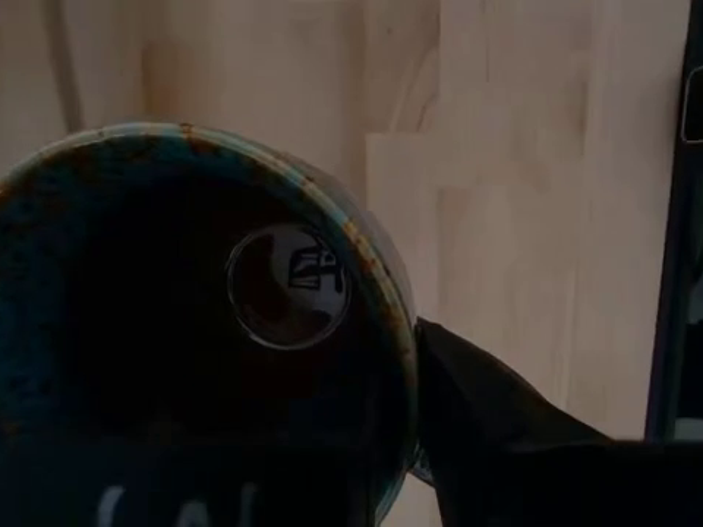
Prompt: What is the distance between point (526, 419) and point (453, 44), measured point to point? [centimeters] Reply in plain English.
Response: Estimated: 28.0 cm.

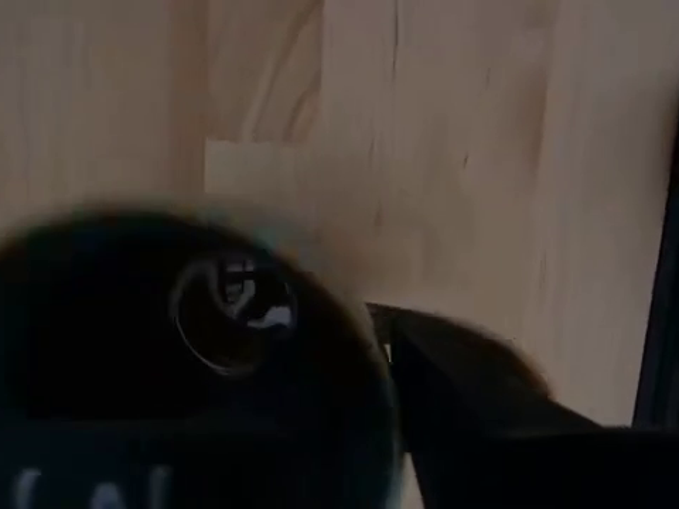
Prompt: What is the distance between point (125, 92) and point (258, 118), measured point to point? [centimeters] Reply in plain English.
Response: Estimated: 5.5 cm.

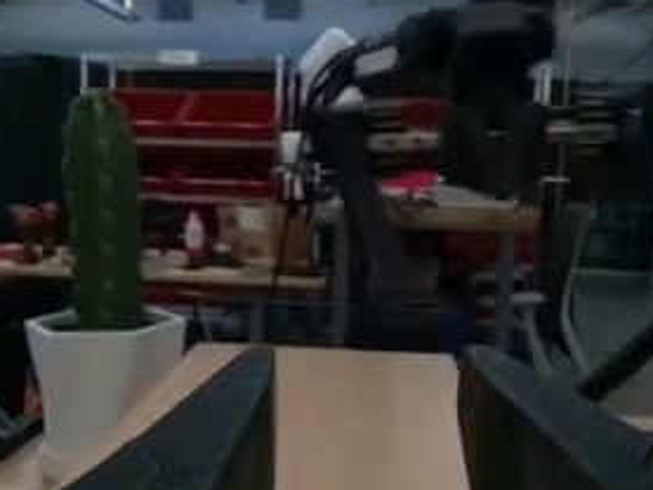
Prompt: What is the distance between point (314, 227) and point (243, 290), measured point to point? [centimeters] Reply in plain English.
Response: Estimated: 38.3 cm.

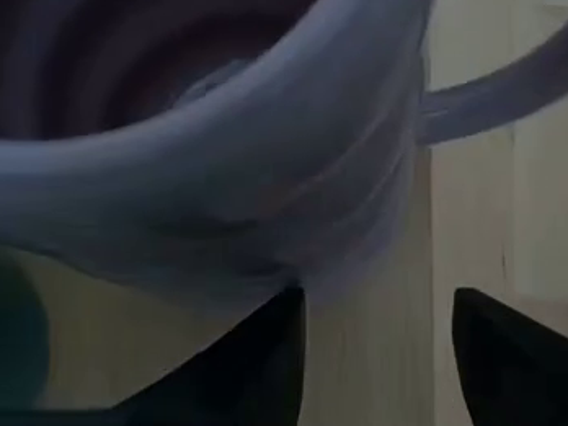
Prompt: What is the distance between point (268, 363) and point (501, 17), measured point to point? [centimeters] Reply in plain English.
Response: Estimated: 32.5 cm.

